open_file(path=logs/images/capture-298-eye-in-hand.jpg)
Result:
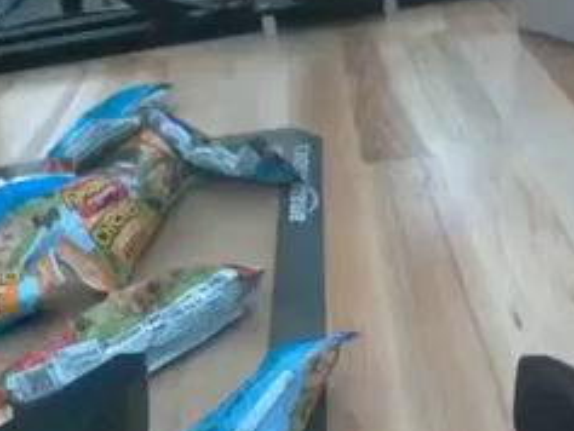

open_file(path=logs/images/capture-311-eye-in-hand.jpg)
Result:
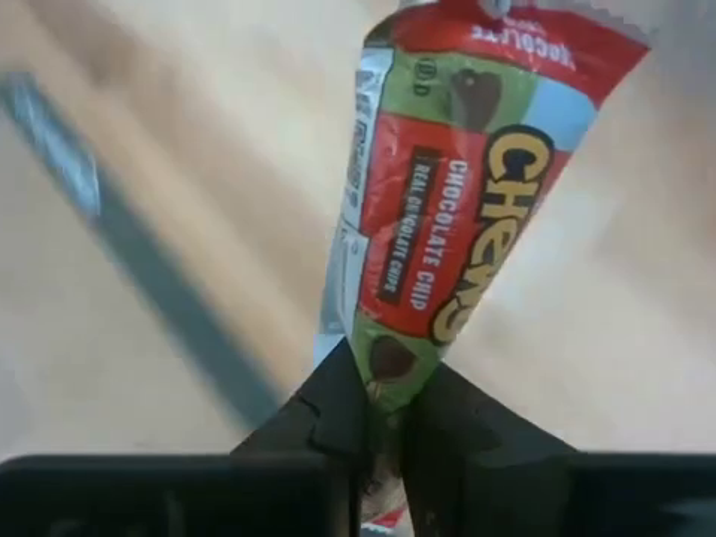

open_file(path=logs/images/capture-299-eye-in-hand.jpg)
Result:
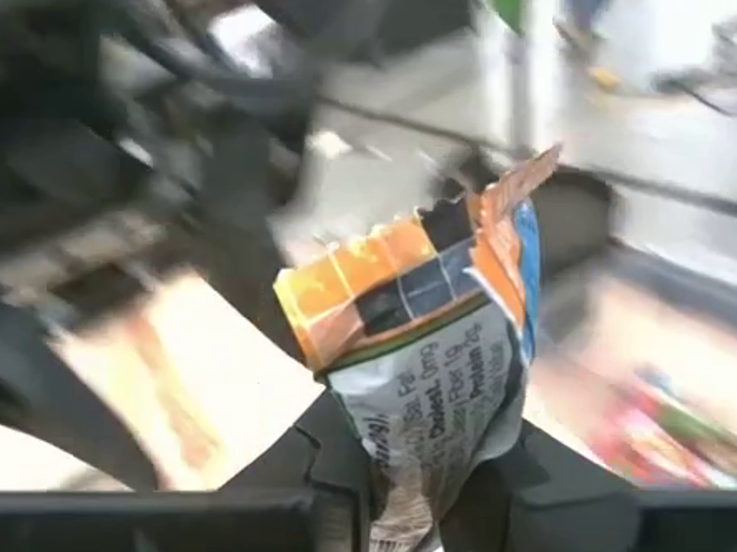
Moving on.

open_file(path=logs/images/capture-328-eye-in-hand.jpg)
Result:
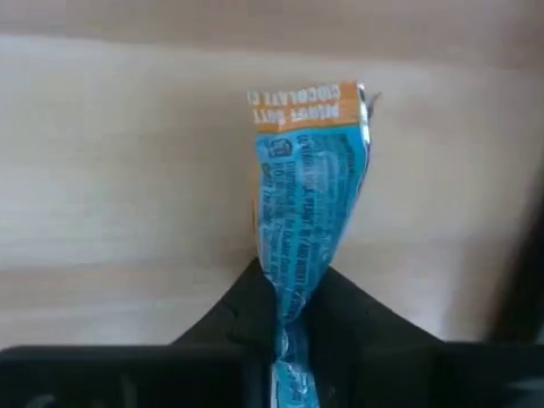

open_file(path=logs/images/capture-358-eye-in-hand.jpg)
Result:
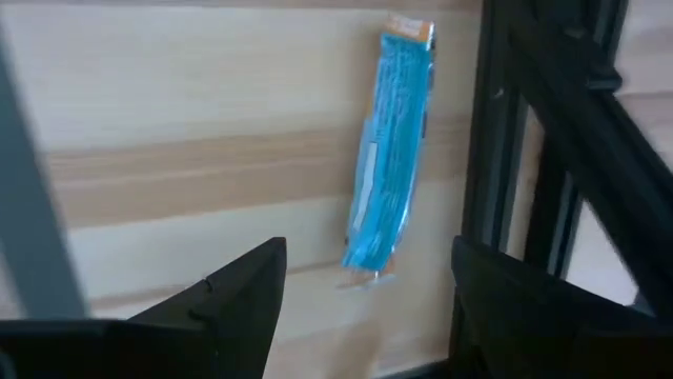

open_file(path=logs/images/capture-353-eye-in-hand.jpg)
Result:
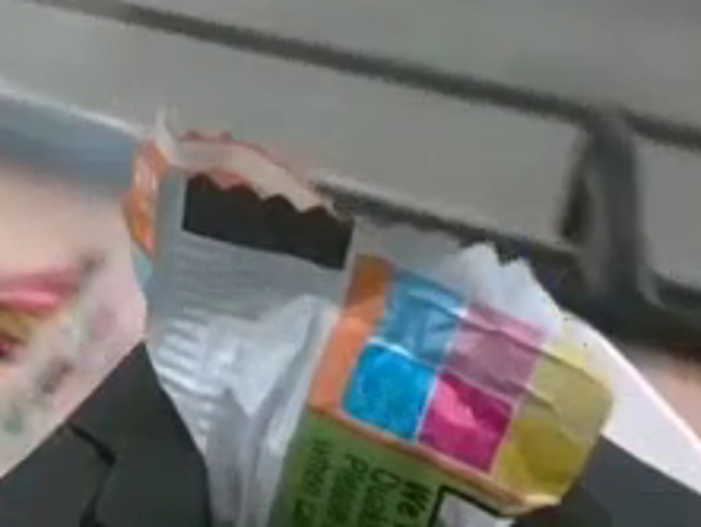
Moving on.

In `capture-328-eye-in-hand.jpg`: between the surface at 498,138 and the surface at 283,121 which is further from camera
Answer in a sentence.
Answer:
Depth comparison of the surface at 498,138 and the surface at 283,121: the farther is the surface at 498,138.
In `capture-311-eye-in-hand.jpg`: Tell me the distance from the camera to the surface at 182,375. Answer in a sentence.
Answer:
From the lens, the surface at 182,375 is about 21.6 centimeters away.
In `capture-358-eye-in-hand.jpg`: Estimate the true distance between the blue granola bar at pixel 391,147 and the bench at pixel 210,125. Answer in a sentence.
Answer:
The blue granola bar at pixel 391,147 and the bench at pixel 210,125 are 8.5 centimeters apart.
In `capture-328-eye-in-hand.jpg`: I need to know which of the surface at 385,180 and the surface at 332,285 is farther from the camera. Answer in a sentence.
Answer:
Between the surface at 385,180 and the surface at 332,285, the greater distance from the camera belongs to the surface at 385,180.
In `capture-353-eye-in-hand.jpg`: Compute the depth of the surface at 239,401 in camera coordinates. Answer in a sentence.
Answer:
The surface at 239,401 has a depth from the camera of 7.5 centimeters.
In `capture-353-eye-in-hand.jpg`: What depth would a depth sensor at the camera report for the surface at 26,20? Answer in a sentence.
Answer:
From where the picture was taken, the surface at 26,20 is about 220.7 centimeters away.
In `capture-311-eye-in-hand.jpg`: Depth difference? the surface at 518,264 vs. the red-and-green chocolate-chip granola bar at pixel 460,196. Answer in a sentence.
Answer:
Subtracting the depth of the red-and-green chocolate-chip granola bar at pixel 460,196 from that of the surface at 518,264 gives 14.0 centimeters.
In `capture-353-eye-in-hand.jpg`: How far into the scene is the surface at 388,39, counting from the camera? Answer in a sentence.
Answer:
The distance from the camera to the surface at 388,39 comes out to 222.8 centimeters.
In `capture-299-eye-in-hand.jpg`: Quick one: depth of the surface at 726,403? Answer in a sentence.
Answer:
The camera is separated from the surface at 726,403 by 33.4 centimeters.
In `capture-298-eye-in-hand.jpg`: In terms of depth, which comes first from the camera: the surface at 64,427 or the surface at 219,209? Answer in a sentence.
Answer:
Measured from the camera, the closer of the surface at 64,427 and the surface at 219,209 is the surface at 64,427.
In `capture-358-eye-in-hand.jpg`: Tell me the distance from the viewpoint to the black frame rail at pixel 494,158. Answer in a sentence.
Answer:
The black frame rail at pixel 494,158 has a depth from the camera of 19.3 centimeters.
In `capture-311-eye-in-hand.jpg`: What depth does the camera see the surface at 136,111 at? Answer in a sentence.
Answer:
From the look of it, the surface at 136,111 is 24.7 centimeters from the camera.
